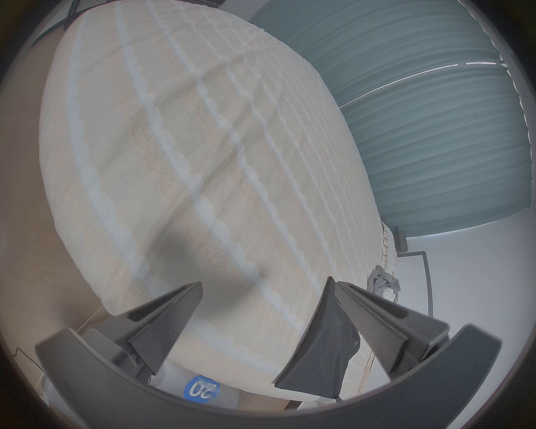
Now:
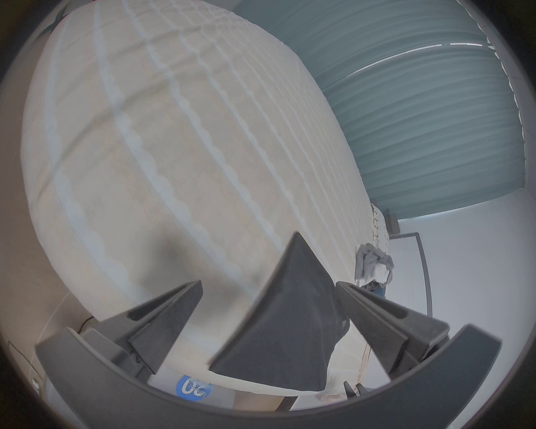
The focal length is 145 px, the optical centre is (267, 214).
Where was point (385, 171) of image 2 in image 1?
[396, 189]
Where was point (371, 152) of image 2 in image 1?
[384, 170]
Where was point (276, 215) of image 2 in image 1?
[319, 269]
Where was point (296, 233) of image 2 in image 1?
[331, 279]
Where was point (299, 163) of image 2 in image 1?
[333, 212]
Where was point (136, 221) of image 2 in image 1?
[236, 306]
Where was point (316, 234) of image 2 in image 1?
[342, 273]
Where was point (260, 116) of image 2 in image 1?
[307, 172]
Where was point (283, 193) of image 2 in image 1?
[323, 247]
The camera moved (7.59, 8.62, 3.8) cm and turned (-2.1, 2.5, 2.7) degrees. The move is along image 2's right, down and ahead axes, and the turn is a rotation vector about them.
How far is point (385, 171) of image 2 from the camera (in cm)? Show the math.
In image 1: (396, 189)
Lens distortion: too large to triangulate
Depth: about 124.0 cm
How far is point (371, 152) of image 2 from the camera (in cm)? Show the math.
In image 1: (384, 170)
Lens distortion: too large to triangulate
Depth: about 122.0 cm
